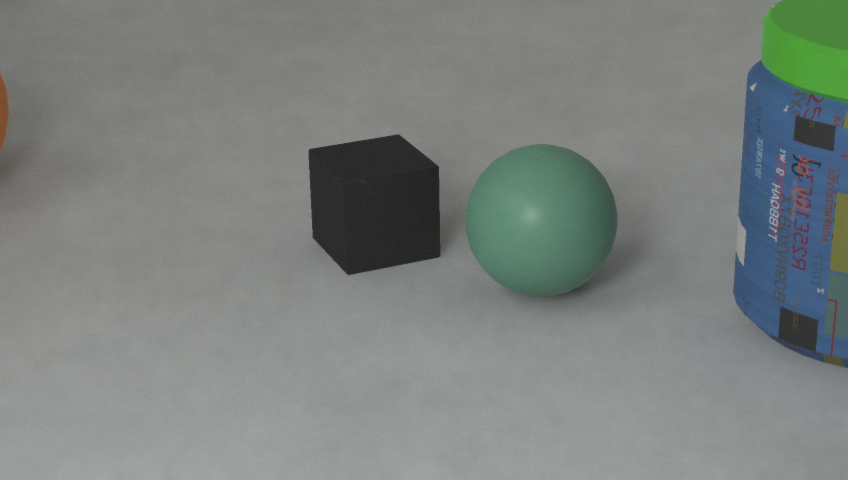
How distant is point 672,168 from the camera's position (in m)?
0.629

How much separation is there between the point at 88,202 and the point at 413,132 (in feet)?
0.463

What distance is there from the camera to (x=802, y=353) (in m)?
0.484

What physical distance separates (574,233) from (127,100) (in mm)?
288

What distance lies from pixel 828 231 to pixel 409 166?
0.482 ft

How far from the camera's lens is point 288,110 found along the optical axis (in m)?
0.701

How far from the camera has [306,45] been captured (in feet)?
2.590

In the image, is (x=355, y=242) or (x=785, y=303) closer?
(x=785, y=303)

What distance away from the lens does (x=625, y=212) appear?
59.0 cm

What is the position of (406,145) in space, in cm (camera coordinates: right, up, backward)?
(-0.6, 3.3, -56.0)

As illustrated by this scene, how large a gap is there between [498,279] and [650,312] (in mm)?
50

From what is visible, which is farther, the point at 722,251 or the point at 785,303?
the point at 722,251

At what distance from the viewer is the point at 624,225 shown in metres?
0.579

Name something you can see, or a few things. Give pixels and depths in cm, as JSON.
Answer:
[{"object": "ball", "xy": [541, 220], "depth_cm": 49.7}]

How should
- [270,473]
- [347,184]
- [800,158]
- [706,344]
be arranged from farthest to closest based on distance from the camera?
[347,184] → [706,344] → [800,158] → [270,473]

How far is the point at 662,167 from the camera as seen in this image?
0.630m

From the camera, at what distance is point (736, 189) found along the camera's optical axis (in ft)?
1.995

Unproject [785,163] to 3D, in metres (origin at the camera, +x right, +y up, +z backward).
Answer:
(0.104, 0.022, -0.463)
